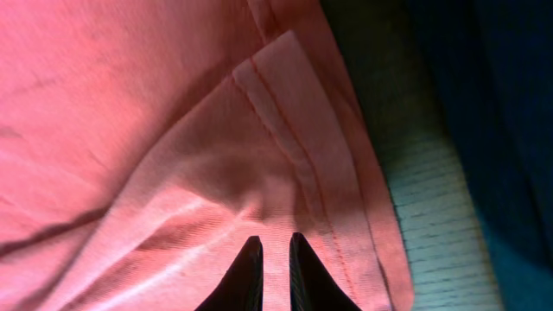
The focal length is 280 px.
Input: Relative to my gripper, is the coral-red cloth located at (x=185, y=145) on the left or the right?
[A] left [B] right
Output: [A] left
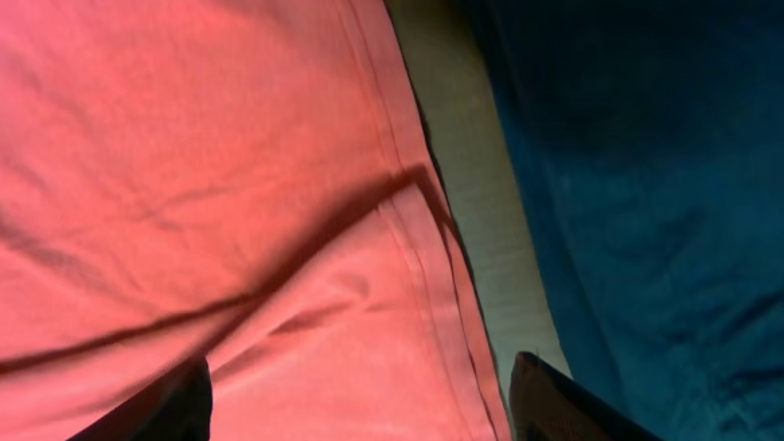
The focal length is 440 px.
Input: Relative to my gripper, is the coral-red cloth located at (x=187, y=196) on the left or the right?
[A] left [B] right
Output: [A] left
